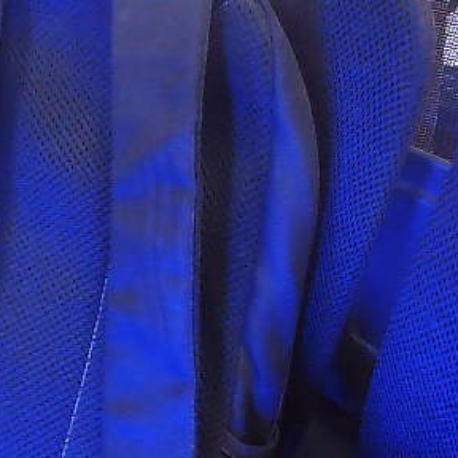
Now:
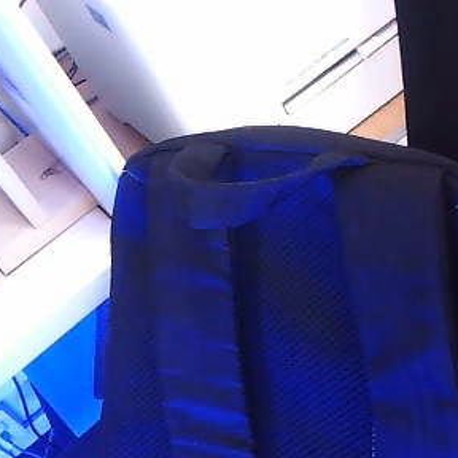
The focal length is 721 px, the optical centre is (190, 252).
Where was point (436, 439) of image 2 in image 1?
[166, 237]
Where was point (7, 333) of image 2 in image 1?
out of view
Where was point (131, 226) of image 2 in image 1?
out of view
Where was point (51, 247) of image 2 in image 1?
out of view
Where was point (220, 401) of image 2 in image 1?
out of view
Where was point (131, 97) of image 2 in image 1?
out of view
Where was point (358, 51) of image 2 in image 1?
out of view
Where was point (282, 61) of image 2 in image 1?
out of view
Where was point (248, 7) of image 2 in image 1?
out of view
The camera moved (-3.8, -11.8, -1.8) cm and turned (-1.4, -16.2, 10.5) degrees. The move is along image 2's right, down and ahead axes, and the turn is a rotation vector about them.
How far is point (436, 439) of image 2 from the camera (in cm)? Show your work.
In image 1: (166, 237)
Lens distortion: small
Corrected for the turn = (166, 237) rotated by (1.4, 16.2, -10.5) degrees = (368, 204)
Parallax in y = 204 - 439 = -235 px
Pixels from centre = 204 - 252 = -48 px
Depth = (focal length * move down - pixels from centre * move ahead) / parallax = (721 * (-11.8) - (-48) * (-1.8)) / (-235) = (-8507.8 - 86.4) / (-235) = -8594.2 / (-235) = 36.6 cm
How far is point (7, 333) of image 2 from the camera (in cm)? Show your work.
In image 1: out of view, so can't triangulate
Depth ≈ 61.1 cm
